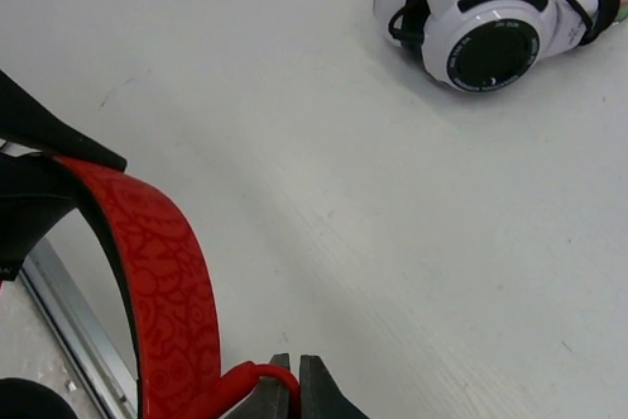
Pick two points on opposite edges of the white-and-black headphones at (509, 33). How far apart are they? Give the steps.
Real span: about 16.8 cm
Endpoints: (387, 33), (600, 33)
Span in the image = 600 - 387 = 213 px
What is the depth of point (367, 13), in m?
0.461
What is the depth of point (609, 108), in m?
0.398
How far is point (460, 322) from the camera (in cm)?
36.9
